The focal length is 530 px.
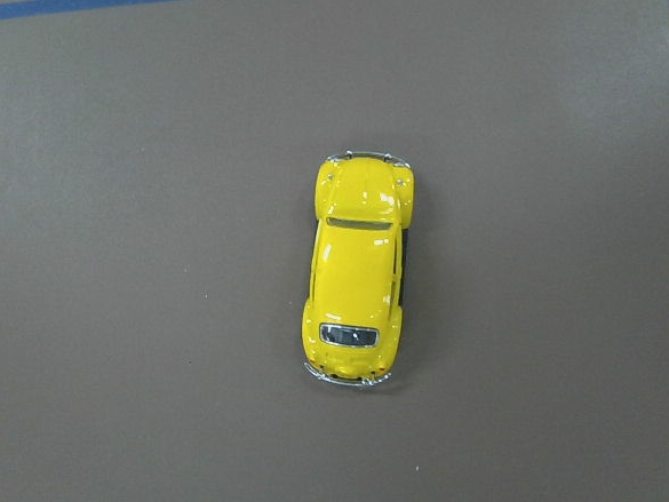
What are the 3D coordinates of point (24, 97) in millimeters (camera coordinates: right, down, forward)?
(-164, -81, 279)

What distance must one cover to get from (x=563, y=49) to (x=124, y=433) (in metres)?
0.29

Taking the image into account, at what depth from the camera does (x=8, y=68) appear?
0.28 metres

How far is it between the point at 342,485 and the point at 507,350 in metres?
0.10

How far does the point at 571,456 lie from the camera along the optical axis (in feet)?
0.81

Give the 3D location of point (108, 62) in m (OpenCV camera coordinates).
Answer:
(-0.119, -0.099, 0.278)

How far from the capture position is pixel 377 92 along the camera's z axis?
0.27 meters

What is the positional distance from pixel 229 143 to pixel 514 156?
0.14 m

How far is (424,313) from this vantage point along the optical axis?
256 mm

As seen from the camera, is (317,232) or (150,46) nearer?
(317,232)

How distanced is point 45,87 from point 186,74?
0.08 m

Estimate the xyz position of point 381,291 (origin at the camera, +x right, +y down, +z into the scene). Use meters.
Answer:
(0.021, 0.018, 0.237)

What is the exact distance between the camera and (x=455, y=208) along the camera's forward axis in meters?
0.26

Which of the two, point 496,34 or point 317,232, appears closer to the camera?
point 317,232

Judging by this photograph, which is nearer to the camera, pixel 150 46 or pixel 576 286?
pixel 576 286

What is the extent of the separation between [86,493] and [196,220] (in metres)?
0.14

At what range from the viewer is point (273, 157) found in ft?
0.88

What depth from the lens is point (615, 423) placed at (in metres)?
0.25

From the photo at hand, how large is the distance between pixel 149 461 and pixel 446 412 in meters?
0.14

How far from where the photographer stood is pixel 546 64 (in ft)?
0.87

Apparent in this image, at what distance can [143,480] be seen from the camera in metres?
0.26
